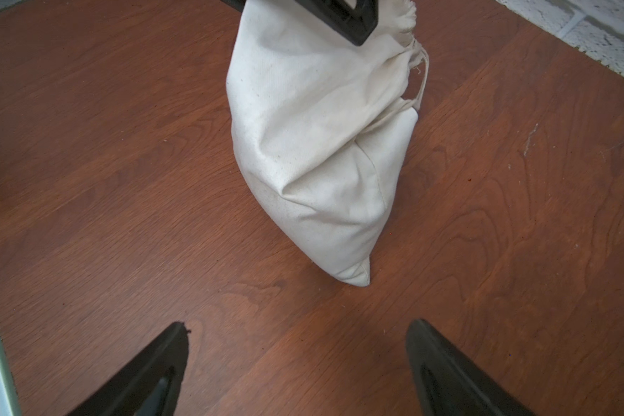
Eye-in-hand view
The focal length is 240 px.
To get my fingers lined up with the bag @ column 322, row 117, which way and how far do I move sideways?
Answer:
Right 1.2 cm
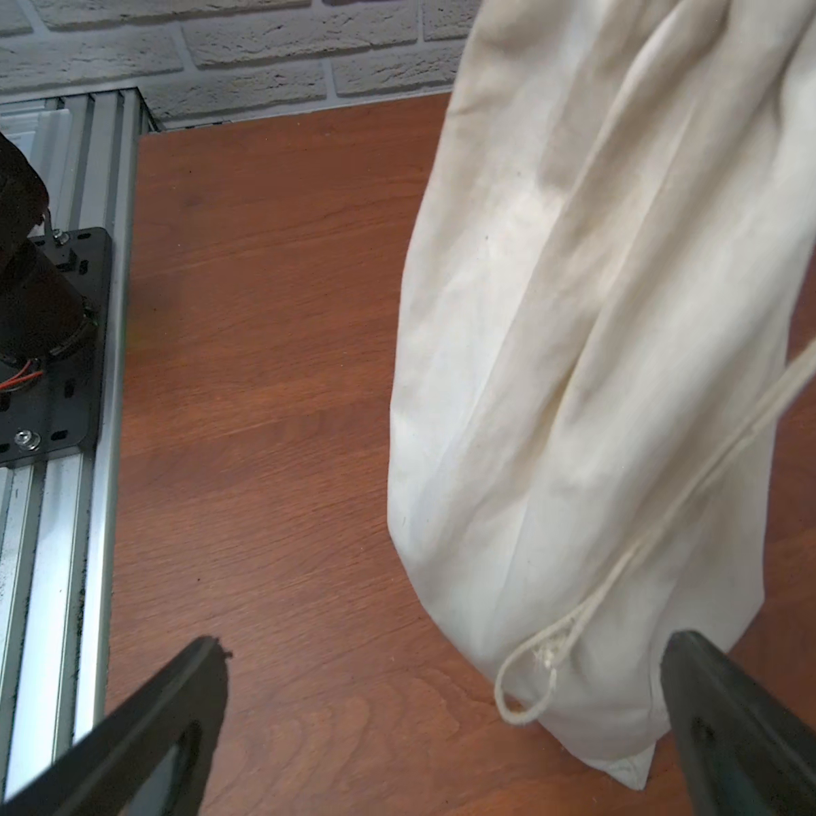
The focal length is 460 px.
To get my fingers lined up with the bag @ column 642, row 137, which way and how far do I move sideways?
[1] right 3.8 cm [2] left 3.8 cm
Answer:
[1] right 3.8 cm
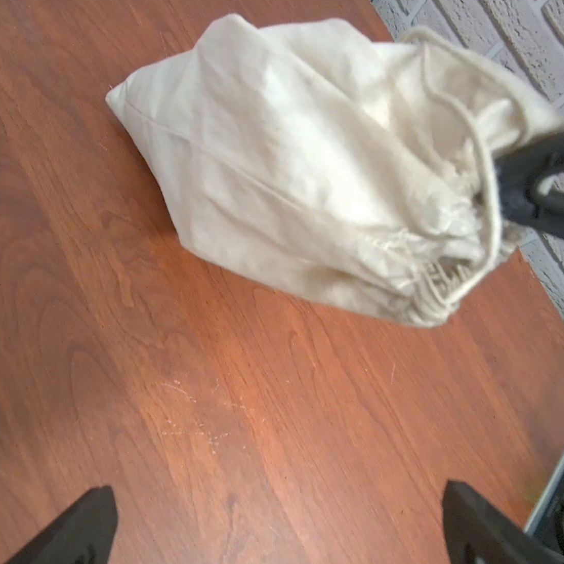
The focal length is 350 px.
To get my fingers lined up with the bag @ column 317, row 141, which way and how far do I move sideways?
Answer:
Right 1.6 cm
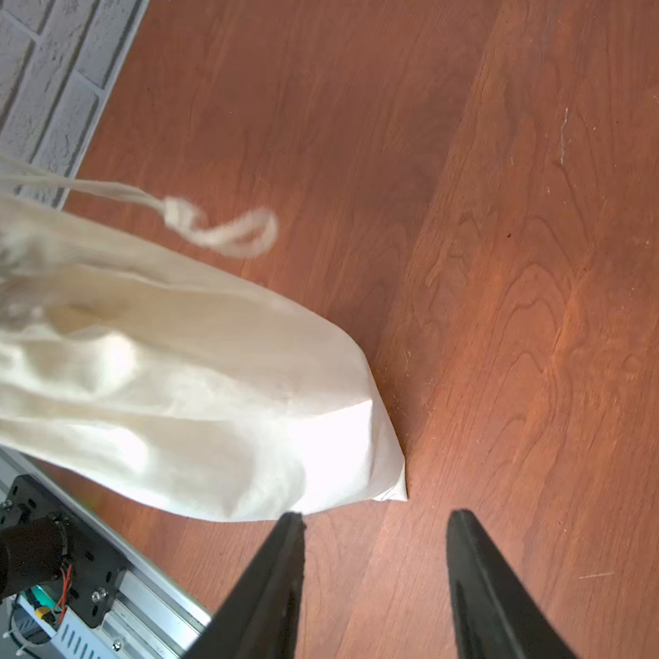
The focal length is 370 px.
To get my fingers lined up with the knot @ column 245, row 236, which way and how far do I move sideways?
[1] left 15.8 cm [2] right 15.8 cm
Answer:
[1] left 15.8 cm
